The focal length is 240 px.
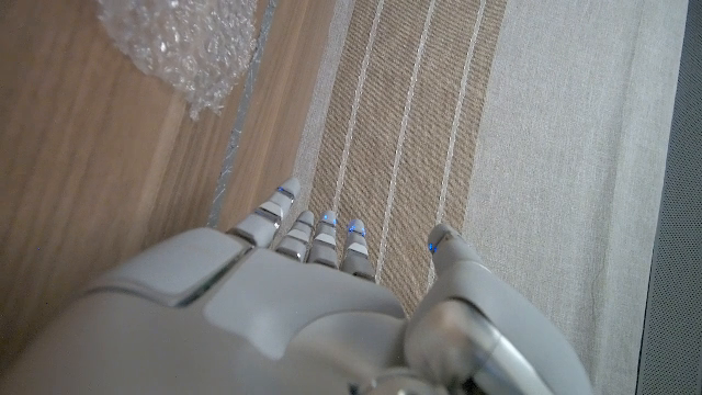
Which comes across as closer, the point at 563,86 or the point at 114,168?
the point at 114,168

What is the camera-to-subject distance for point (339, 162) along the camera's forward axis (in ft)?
1.63

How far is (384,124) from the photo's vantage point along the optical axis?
1.667 ft

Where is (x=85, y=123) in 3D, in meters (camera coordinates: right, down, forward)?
(-0.108, -0.030, 0.097)

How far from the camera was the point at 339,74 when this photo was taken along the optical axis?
19.98 inches

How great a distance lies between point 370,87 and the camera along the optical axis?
51.0 cm

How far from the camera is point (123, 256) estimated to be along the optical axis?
0.427 ft

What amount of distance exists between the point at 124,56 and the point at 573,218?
0.72 meters

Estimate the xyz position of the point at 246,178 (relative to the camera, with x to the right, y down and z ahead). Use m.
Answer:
(-0.118, -0.028, 0.263)

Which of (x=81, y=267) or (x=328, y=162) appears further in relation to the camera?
(x=328, y=162)

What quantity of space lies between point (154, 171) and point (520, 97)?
655 mm

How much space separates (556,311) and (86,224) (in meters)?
0.71

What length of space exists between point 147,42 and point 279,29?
0.596ft

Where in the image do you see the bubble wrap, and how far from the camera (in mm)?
(180, 44), 130 mm

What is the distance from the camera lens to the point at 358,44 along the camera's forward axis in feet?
1.69

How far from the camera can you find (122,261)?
0.13 metres

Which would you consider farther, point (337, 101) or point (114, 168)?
point (337, 101)

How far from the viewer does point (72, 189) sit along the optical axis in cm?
9.8
